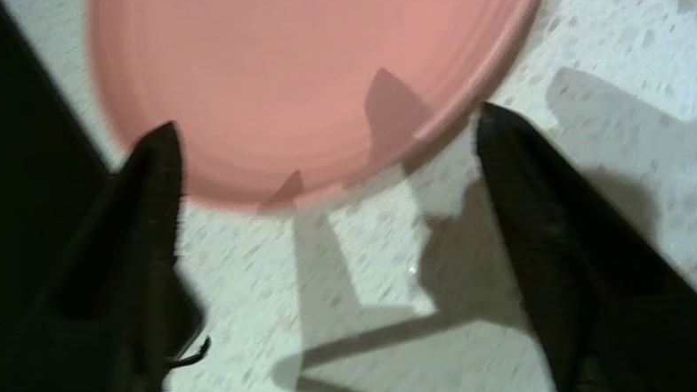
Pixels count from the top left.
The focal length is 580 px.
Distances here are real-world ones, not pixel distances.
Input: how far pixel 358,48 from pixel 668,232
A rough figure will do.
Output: 4 inches
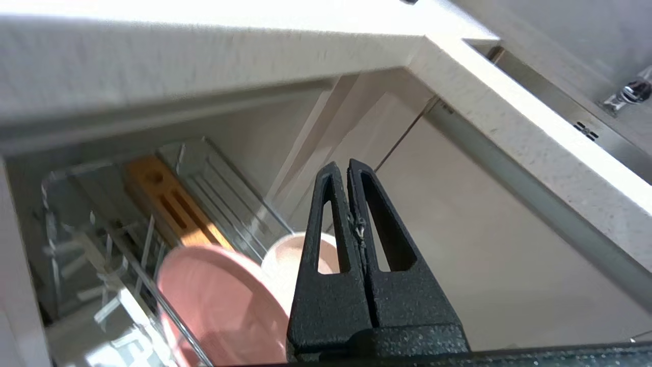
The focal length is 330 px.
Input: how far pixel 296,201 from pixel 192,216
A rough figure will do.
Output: 6 inches
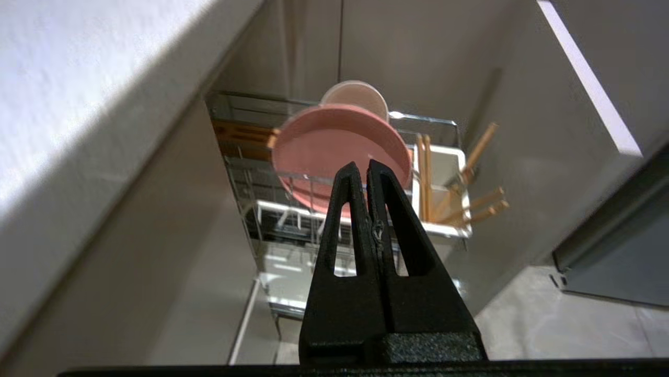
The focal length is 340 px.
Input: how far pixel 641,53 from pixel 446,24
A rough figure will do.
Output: 12 inches
